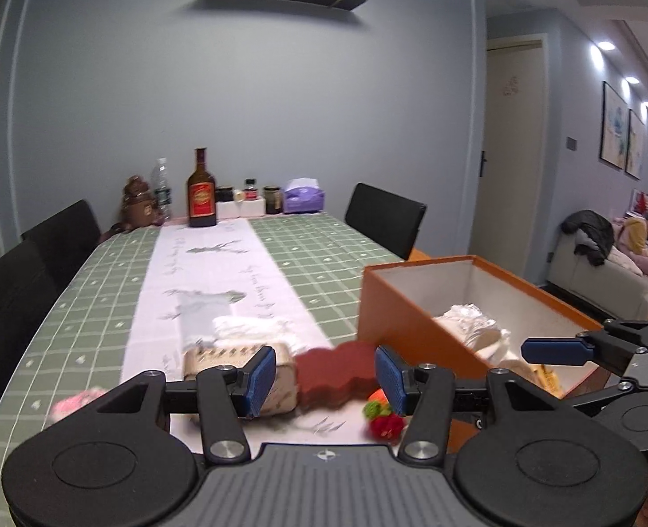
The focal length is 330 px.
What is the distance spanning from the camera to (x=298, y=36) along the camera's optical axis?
104.4 cm

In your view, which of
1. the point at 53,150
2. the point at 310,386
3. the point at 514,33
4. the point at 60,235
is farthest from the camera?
the point at 514,33

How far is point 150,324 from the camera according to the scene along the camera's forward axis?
0.475 meters

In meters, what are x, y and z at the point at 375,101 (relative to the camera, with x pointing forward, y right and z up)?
(1.254, 0.213, 0.675)

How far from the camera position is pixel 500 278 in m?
0.456

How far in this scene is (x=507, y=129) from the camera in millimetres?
2354

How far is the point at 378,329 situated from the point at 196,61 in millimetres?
1094

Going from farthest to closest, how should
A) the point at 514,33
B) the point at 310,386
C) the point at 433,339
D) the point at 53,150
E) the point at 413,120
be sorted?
the point at 514,33, the point at 413,120, the point at 53,150, the point at 310,386, the point at 433,339

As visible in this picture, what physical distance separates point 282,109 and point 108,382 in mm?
1079

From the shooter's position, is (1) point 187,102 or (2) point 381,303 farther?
(1) point 187,102

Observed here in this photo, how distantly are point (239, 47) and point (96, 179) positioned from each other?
2.284ft

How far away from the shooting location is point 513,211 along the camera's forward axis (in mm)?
2423

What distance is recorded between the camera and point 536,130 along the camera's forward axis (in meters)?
2.059

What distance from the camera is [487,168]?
2667 millimetres

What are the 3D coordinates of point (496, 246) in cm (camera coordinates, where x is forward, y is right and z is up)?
(264.1, 151.7, 15.6)

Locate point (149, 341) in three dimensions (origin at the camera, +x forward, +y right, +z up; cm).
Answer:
(43.2, -25.8, -11.4)

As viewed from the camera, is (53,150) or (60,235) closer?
(60,235)

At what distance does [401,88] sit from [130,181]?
1.138 metres

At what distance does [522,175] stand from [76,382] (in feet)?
9.466

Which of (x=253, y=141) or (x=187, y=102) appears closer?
(x=187, y=102)

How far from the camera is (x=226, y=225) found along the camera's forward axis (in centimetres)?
103.0

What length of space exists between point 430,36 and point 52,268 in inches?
65.53

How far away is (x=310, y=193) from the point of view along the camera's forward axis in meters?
1.202
